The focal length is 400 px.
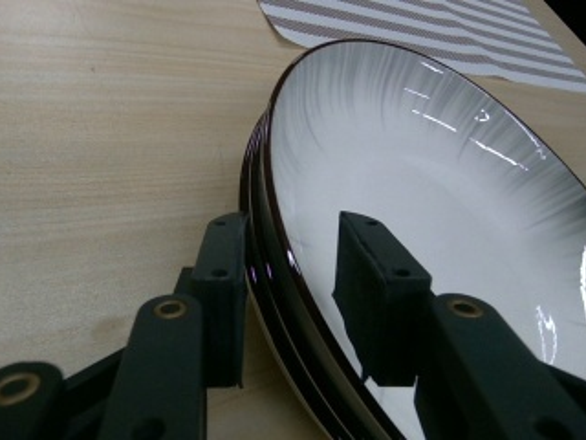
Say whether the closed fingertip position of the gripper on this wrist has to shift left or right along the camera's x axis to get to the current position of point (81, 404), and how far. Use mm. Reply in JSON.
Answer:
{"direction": "left", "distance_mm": 33}

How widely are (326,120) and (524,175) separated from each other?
116mm

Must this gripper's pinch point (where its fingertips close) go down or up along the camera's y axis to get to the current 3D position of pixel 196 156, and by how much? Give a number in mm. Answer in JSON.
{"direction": "up", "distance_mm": 33}

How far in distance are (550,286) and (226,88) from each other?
0.608 ft

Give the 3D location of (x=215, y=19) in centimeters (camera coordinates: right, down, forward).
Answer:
(-4.3, -10.9, 21.3)

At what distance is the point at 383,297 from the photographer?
0.247ft

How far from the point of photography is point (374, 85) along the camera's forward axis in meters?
0.193

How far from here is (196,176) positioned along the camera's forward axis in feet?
0.511

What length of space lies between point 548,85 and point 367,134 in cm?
33.0

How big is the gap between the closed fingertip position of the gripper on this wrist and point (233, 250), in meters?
0.036

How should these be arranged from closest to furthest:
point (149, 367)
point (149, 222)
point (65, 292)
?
point (149, 367), point (65, 292), point (149, 222)

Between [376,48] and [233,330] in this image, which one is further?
[376,48]

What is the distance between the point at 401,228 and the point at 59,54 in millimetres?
163

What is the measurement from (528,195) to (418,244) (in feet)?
0.250

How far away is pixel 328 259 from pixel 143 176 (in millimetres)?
75

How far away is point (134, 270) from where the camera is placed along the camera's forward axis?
12.5cm

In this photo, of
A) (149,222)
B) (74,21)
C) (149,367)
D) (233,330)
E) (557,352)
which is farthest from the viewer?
(557,352)

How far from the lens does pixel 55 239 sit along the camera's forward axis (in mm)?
118

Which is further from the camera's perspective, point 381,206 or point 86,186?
point 381,206

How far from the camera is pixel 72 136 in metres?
0.138

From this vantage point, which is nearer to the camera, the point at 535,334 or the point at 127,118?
the point at 127,118

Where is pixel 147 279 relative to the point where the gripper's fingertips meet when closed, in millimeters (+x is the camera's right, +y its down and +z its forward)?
(-48, 12, 12)

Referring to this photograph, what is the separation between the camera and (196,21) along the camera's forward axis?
205 millimetres

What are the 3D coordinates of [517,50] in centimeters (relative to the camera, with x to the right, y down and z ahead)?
(23.3, -17.7, 43.2)

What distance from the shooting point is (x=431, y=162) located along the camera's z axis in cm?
21.3

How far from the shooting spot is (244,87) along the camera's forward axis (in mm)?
196

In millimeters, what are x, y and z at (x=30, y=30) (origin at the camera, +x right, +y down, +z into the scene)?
(-106, -77, 152)
